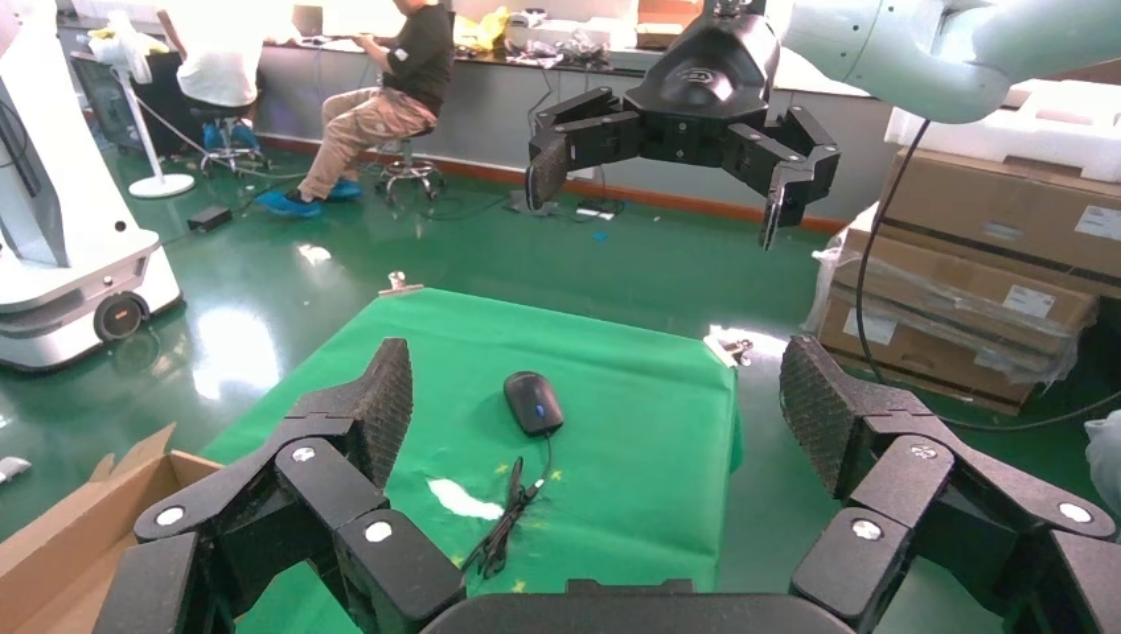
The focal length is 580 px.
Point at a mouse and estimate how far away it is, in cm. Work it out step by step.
Pixel: (530, 396)
Endpoints: (513, 413), (554, 393)
Size in the image = √((554 − 513)² + (413 − 393)²) = 46 px
Actual size ≈ 5.9 cm
Distance = focal length × actual size / size in the image = 580 × 5.9 / 46 = 74.4 cm
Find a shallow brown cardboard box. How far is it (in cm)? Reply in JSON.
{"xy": [60, 558], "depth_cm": 50.8}
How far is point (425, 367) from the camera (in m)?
0.81
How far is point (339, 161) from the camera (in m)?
2.96
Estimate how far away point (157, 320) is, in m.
2.18
